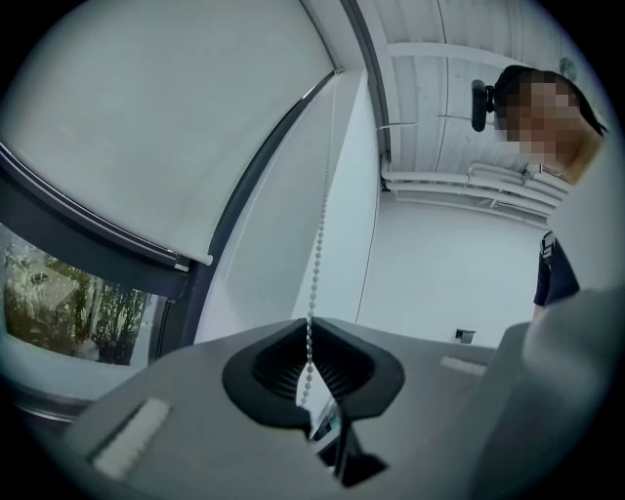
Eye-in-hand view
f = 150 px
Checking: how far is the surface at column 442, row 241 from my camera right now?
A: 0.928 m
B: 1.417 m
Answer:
B
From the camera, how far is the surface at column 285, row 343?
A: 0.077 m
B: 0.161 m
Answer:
A
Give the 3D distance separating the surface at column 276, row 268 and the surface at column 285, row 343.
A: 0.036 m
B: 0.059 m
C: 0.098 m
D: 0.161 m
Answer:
D
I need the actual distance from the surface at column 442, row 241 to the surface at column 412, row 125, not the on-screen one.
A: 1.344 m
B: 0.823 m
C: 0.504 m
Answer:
A
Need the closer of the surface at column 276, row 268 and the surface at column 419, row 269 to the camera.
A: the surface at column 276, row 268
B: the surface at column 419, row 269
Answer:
A
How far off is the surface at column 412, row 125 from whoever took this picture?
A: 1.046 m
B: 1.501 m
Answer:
A
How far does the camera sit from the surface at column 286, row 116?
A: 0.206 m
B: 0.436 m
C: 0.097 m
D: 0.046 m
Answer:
B
